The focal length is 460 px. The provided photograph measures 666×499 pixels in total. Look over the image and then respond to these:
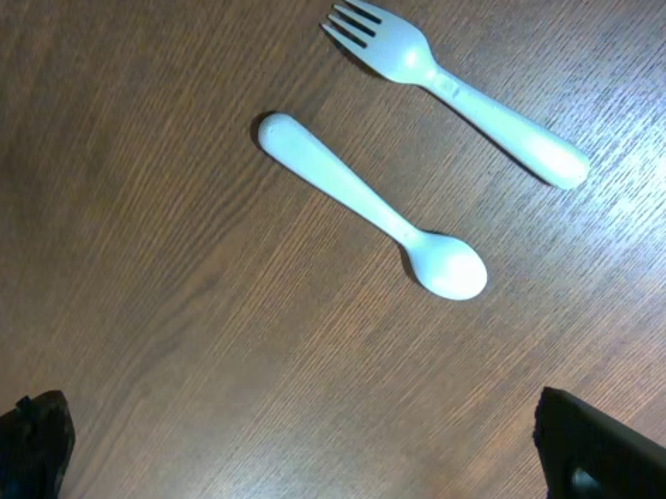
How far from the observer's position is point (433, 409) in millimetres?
311

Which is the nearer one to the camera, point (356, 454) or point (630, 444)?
point (630, 444)

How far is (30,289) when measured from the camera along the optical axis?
26.1 centimetres

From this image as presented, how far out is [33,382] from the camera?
0.283 m

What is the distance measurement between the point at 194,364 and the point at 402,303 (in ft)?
0.450

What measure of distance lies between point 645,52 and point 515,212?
98mm

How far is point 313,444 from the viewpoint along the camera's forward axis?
315mm

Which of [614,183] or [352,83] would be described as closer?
[352,83]

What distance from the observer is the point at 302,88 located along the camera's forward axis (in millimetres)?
236

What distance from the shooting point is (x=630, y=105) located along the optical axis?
25.2cm

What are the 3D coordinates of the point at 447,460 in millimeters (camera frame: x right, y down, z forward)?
(79, 148, 327)

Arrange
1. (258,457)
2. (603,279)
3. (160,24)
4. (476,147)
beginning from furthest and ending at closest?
1. (258,457)
2. (603,279)
3. (476,147)
4. (160,24)

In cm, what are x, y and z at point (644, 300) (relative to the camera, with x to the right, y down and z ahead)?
(18.8, 3.1, 29.4)

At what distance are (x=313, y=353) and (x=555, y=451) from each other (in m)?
0.212

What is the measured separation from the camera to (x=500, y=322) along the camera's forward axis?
11.49 inches

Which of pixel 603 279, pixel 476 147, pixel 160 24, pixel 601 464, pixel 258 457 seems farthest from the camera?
pixel 258 457

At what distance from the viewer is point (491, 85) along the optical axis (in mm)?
243

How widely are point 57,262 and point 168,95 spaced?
121 mm

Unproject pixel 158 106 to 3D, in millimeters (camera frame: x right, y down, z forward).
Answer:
(-92, -75, 233)

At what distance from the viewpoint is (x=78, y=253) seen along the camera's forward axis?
25.6 cm

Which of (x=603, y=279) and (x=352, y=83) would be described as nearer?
(x=352, y=83)

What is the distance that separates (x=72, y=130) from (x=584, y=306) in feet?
1.031

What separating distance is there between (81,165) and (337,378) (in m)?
0.200
